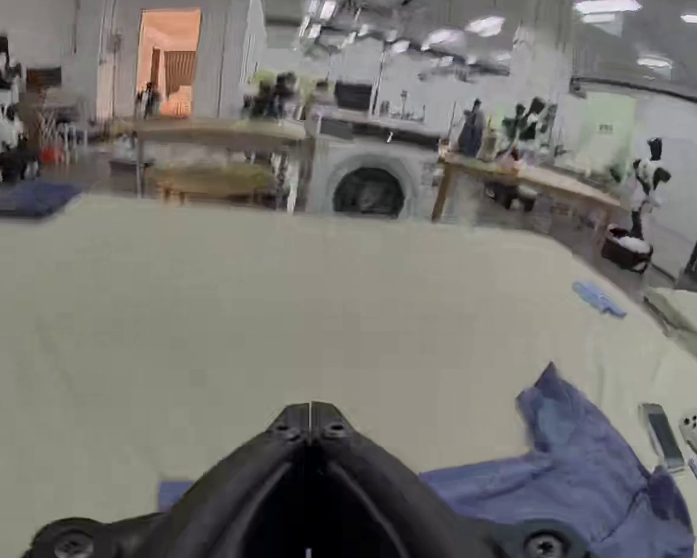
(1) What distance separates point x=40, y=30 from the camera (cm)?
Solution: 262.7 centimeters
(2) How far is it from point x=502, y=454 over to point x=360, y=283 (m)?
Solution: 0.424 meters
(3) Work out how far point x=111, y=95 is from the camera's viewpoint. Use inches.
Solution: 171.3 inches
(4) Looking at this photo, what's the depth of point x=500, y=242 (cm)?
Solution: 110.6 centimeters
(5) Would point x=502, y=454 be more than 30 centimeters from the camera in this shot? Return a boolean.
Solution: true
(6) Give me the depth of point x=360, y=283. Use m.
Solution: 0.702 meters
